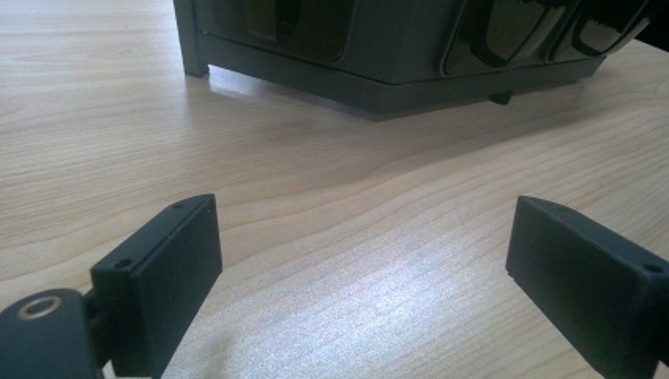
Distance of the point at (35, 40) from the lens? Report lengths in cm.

21.1 cm

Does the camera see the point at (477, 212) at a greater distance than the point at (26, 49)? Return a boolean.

false

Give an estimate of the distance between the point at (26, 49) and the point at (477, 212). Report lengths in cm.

26.6 cm

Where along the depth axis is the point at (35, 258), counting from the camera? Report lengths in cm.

10.7 cm

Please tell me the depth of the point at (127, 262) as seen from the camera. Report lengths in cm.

6.1 cm

